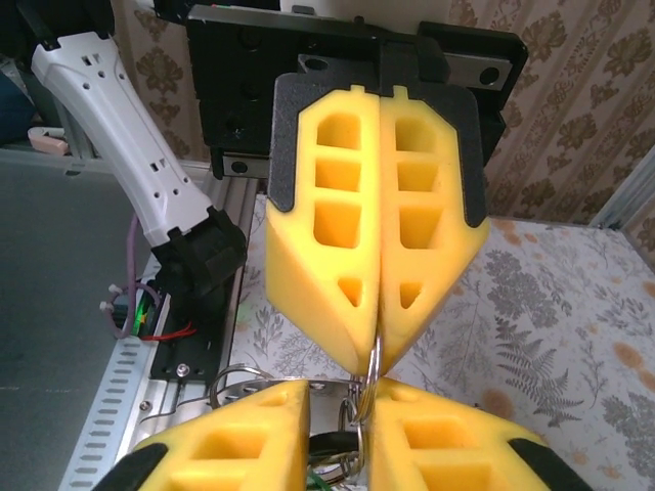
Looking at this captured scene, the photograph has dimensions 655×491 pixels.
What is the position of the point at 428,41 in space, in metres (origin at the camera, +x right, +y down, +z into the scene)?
(0.028, -0.059, 0.115)

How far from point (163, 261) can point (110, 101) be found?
15.6 cm

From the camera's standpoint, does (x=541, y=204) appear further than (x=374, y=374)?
Yes

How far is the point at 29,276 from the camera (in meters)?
0.503

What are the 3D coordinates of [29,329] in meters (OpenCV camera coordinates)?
(-0.347, 0.097, 0.454)

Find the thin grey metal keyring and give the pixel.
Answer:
(374, 360)

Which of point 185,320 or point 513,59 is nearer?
point 513,59

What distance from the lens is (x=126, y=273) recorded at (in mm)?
530

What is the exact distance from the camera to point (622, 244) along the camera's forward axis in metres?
0.745

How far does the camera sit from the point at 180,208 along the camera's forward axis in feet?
1.280

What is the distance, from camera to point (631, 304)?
63.4 cm

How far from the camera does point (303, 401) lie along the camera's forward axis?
0.263 ft

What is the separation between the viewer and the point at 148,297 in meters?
0.518

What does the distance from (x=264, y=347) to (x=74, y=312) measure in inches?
9.21

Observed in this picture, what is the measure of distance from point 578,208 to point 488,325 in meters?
0.441

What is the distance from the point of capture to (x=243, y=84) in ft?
0.393

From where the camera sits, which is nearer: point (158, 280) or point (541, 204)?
point (158, 280)

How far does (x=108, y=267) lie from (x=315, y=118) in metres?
0.530
